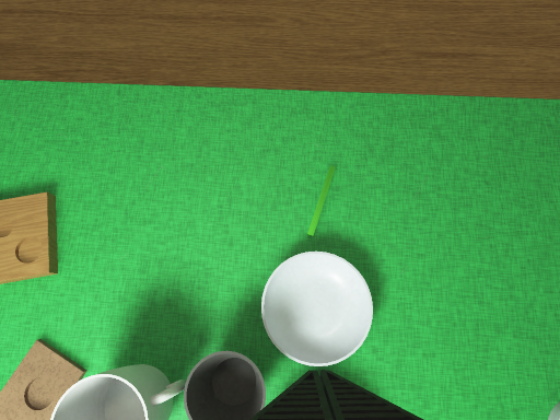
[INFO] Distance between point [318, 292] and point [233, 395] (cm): 16.3 cm
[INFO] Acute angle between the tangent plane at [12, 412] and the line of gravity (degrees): 90°
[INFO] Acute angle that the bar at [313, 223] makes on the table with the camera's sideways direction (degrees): 71°
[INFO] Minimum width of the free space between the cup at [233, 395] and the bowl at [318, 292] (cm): 3.2 cm
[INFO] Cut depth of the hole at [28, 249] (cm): 0.6 cm
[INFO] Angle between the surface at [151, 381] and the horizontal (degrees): 87°
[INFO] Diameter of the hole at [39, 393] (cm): 3.7 cm
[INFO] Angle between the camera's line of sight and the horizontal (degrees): 76°
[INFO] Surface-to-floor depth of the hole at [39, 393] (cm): 0.6 cm
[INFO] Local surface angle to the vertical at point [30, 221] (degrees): 90°
